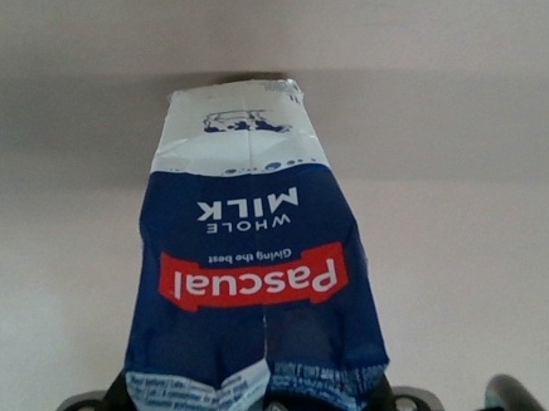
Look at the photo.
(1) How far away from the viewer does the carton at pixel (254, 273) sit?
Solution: ~14.1 centimetres
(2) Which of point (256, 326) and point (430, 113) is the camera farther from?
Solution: point (430, 113)
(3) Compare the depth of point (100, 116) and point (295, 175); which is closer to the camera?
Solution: point (295, 175)
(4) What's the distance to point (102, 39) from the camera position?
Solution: ~28.3 centimetres
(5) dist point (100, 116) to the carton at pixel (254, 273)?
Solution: ~21.6 centimetres
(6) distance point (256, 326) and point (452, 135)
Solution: ~24.3 centimetres
